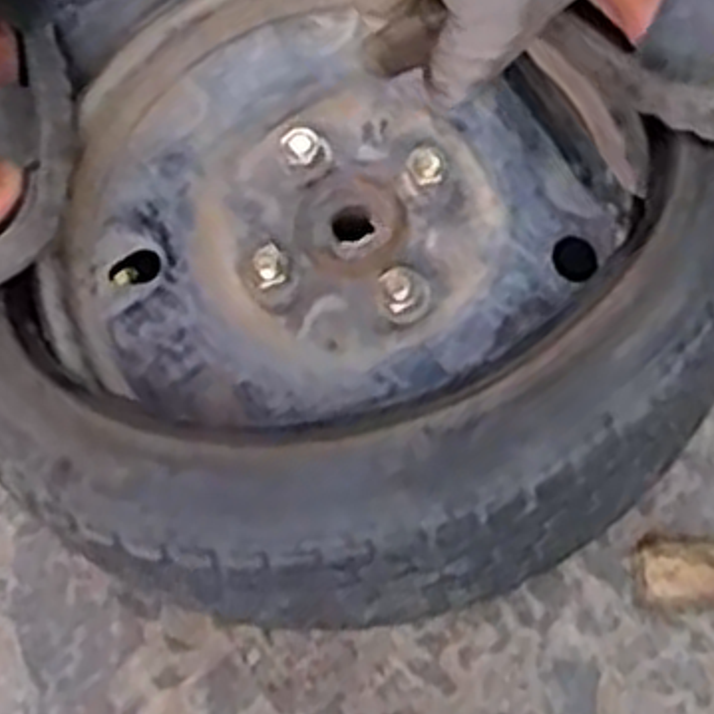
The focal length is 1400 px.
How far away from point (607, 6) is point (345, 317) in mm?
205

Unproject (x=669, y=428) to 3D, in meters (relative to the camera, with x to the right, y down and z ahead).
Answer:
(0.142, 0.032, 0.634)

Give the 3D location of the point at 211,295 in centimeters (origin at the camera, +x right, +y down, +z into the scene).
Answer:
(-7.3, -3.2, 72.2)

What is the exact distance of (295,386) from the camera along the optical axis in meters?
0.701

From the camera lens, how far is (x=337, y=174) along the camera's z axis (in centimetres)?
74.5

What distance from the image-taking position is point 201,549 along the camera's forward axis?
0.639 metres

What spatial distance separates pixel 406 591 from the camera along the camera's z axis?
0.639 metres

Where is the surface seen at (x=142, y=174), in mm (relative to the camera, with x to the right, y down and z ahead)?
(-113, -97, 745)

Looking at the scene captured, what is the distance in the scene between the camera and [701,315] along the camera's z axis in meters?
0.628

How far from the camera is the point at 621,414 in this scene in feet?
2.033

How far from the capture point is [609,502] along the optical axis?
643 mm

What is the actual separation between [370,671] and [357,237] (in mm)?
218

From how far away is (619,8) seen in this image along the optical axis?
0.644m

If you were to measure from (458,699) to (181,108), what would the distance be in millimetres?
337

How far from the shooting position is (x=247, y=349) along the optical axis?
71.0 cm

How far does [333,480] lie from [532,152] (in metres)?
0.216
